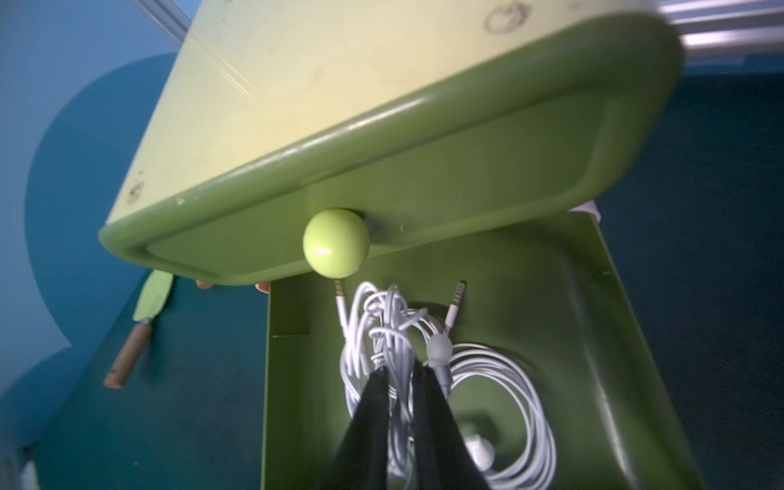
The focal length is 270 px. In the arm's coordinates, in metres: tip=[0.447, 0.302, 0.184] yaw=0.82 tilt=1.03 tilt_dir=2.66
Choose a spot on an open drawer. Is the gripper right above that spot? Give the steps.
Open drawer: pixel (573, 297)
Where the gripper would land: (392, 390)
Error right in the picture ≈ 0.076 m
Error up in the picture ≈ 0.046 m
Picture right, in the arm's axes = (cos(yaw), sin(yaw)) = (cos(0.82), sin(0.82)) = (0.682, 0.731)
Picture up, in the arm's axes = (-sin(yaw), cos(yaw)) = (-0.731, 0.682)
Move = error right × picture right + error up × picture up = 0.076 × (0.682, 0.731) + 0.046 × (-0.731, 0.682) = (0.018, 0.087) m
New position = tip + move = (0.447, 0.302) + (0.018, 0.087) = (0.465, 0.389) m
Distance to move = √(0.018² + 0.087²) = 0.089 m
Lined up (within 0.02 m)? 0.089 ≥ 0.02, so no
